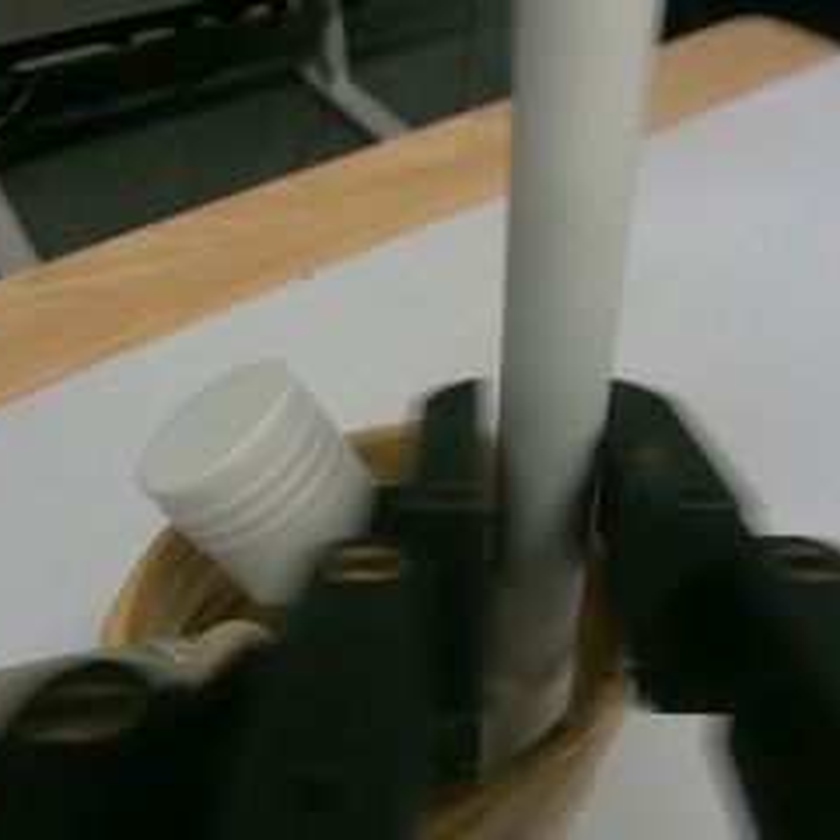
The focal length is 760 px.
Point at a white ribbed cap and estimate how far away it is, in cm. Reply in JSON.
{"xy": [257, 474], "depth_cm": 9.6}
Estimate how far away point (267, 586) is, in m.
0.088
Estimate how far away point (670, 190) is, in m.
0.328
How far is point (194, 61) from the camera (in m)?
1.771
